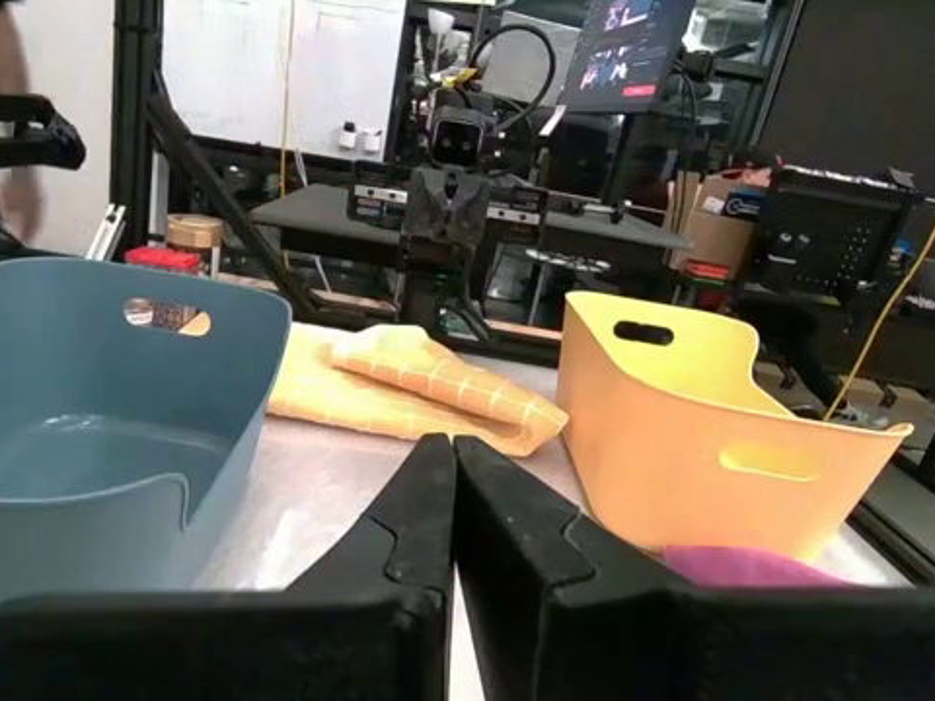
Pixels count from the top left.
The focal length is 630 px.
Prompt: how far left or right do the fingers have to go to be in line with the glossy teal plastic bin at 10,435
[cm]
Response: Left: 26.2 cm.

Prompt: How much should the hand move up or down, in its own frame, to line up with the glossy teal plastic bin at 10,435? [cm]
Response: Down: 13.8 cm.

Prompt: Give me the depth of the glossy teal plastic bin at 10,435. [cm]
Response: Around 40.7 cm.

